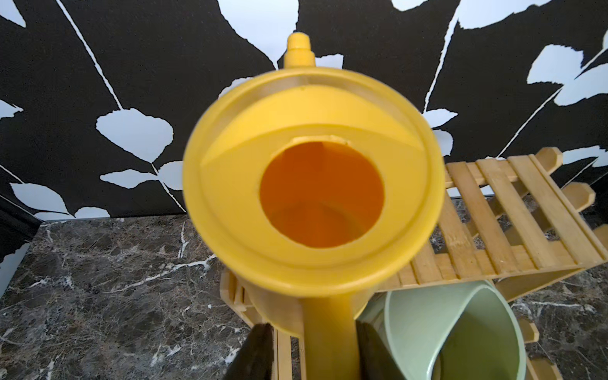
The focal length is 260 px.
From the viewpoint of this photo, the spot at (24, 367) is 40.3 cm away.
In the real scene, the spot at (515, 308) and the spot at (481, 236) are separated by 35.3 cm, point to point.
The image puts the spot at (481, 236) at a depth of 20.6 cm.
